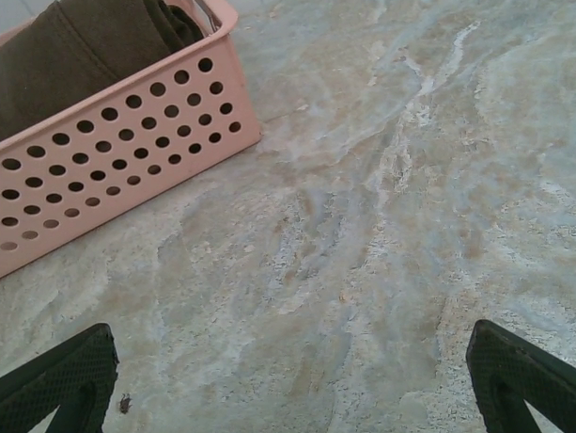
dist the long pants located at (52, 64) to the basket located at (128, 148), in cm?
5.9 cm
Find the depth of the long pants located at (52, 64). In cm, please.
20.2 cm
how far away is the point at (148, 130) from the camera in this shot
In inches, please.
8.5 in
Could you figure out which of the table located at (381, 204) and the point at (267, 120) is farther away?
the point at (267, 120)
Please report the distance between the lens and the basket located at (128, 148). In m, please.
0.219 m
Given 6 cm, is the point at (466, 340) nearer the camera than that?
no
